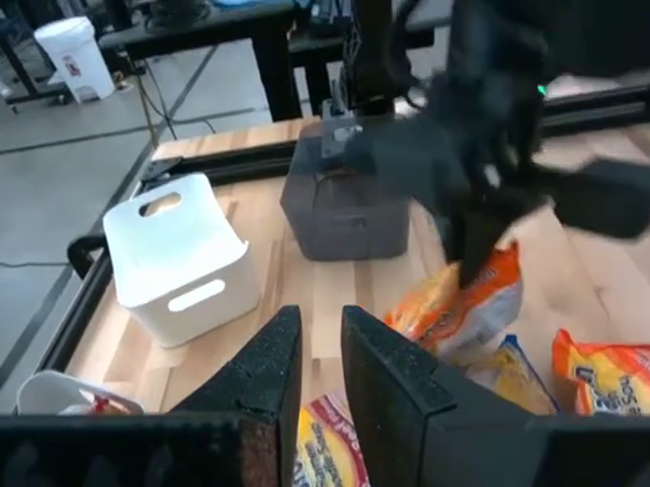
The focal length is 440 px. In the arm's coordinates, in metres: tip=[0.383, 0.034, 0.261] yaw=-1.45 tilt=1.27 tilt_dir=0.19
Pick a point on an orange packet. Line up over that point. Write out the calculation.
Orange packet: pixel (634, 379)
Spot straight below the gripper: below the picture
Offset right in the picture ≈ 0.188 m
Offset up in the picture ≈ 0.105 m
Picture right, in the arm's axes = (cos(yaw), sin(yaw)) = (cos(-1.45), sin(-1.45)) = (0.121, -0.993)
Picture up, in the arm's axes = (-sin(yaw), cos(yaw)) = (0.993, 0.121)
Move = offset right × picture right + offset up × picture up = 0.188 × (0.121, -0.993) + 0.105 × (0.993, 0.121) = (0.127, -0.174) m
Goal = tip + move = (0.383, 0.034) + (0.127, -0.174) = (0.510, -0.140) m
Length of the move = √(0.127² + (-0.174)²) = 0.215 m
Lined up before the move (within 0.02 m)? 0.215 ≥ 0.02, so no
